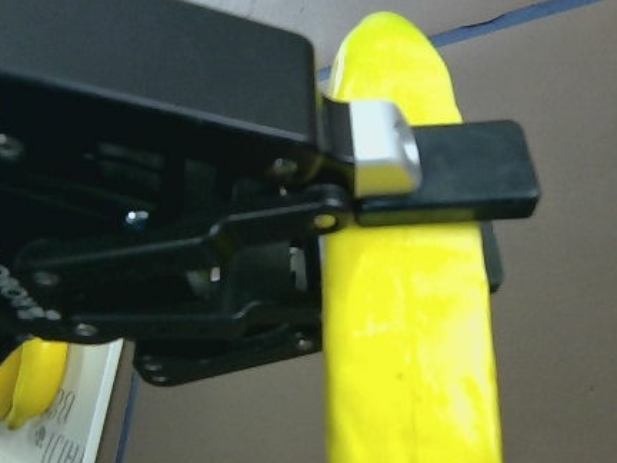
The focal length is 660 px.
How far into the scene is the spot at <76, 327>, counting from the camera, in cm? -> approximately 16.0 cm
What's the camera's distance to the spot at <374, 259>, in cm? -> approximately 13.3 cm
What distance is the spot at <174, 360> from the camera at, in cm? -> approximately 18.1 cm
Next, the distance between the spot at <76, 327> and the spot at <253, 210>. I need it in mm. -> approximately 60 mm
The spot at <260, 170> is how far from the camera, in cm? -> approximately 12.4 cm
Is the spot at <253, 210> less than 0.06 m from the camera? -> no
